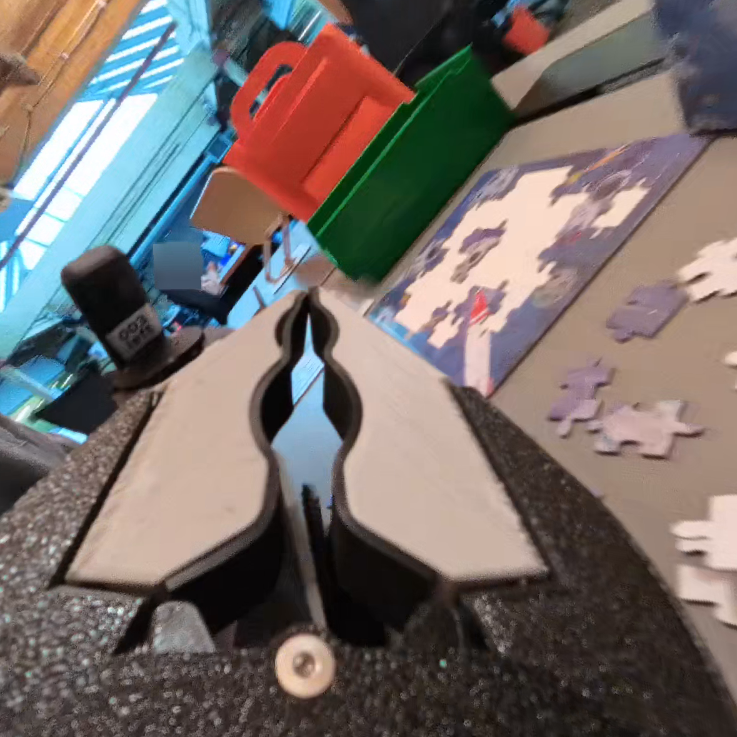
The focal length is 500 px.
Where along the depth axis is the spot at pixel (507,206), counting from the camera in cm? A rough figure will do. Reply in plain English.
Depth: 50 cm.
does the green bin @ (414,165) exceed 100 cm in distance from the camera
no
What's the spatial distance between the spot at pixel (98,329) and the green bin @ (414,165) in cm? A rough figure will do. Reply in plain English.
They're about 44 cm apart.
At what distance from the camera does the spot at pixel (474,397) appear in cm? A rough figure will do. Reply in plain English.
It's 10 cm away.
